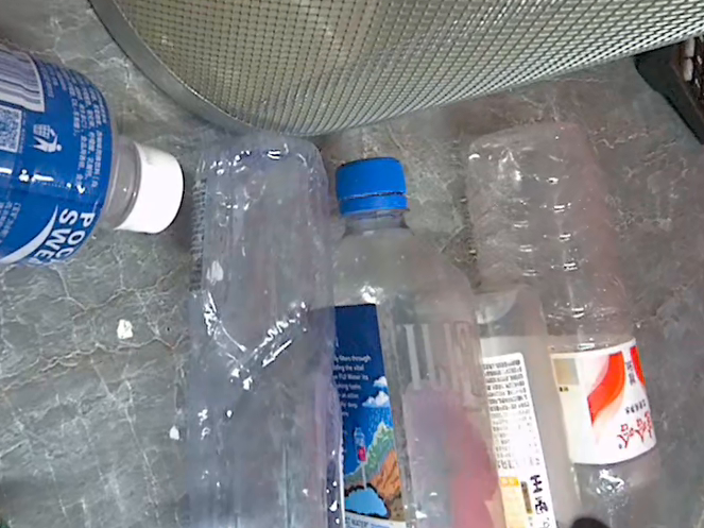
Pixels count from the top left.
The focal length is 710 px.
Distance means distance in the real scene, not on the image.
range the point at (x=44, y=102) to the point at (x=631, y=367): 32 centimeters.
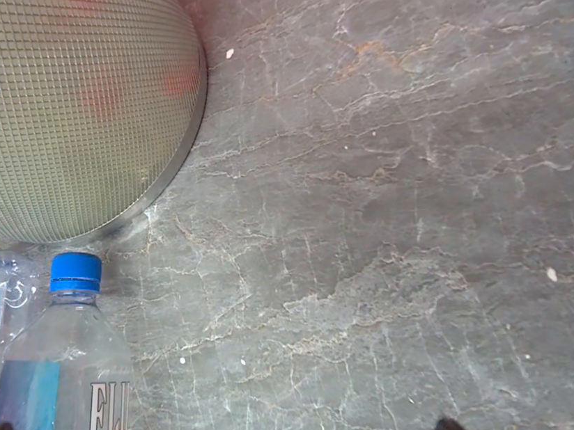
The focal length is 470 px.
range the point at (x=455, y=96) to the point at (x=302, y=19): 11 centimeters.
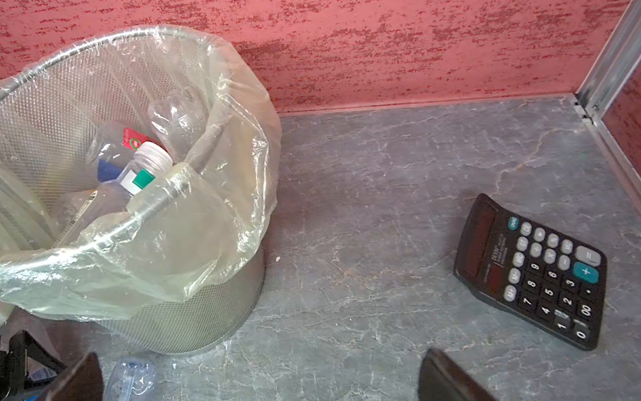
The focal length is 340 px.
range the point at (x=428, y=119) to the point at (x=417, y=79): 7 centimeters.
